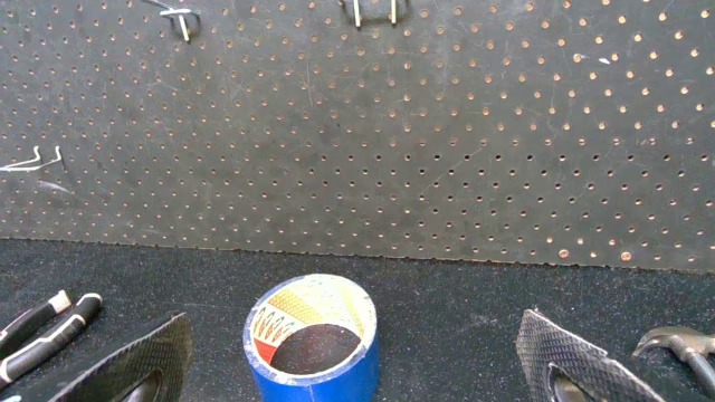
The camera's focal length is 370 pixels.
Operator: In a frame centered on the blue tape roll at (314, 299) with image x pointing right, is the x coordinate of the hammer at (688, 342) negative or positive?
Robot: positive
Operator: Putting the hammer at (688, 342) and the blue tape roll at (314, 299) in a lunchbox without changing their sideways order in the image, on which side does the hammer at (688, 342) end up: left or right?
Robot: right
